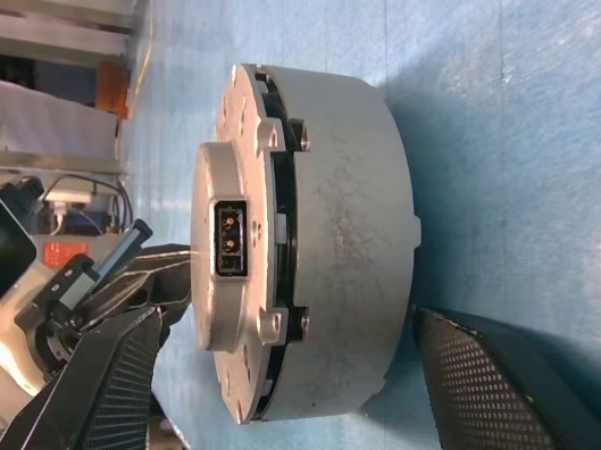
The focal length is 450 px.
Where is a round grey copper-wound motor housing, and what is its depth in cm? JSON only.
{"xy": [305, 231], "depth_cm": 8.6}
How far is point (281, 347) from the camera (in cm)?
9.2
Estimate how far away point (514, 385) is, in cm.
6.6
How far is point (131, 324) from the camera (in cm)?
8.7
